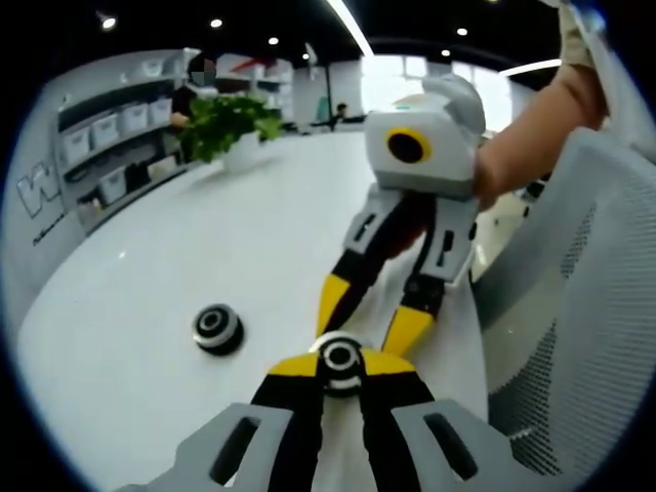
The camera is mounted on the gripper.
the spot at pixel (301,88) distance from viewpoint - 396.5 cm
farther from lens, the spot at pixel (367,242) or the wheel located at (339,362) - the spot at pixel (367,242)
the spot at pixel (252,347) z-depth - 14.6 cm
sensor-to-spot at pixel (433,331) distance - 14.7 cm
